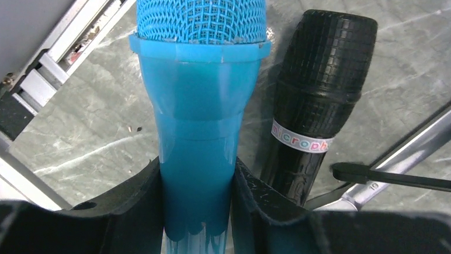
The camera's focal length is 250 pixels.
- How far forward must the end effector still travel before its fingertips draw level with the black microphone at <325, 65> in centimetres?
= 2.1
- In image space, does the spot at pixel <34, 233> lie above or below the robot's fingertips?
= below
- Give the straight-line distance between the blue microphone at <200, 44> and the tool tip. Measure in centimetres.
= 8.9
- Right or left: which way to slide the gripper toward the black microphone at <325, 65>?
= right
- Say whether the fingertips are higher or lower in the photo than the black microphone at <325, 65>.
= lower
